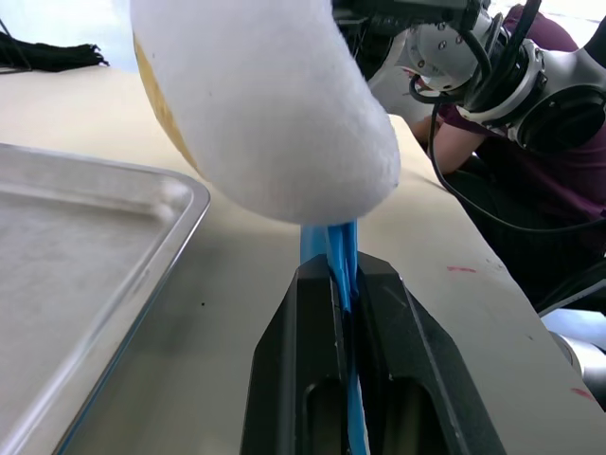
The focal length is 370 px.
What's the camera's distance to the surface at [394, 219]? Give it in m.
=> 0.306 m
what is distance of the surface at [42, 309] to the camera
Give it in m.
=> 0.170 m
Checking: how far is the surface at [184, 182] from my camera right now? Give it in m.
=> 0.248 m
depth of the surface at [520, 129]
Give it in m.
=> 0.283 m
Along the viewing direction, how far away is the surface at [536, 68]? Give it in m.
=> 0.254 m
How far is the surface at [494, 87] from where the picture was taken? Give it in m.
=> 0.254 m
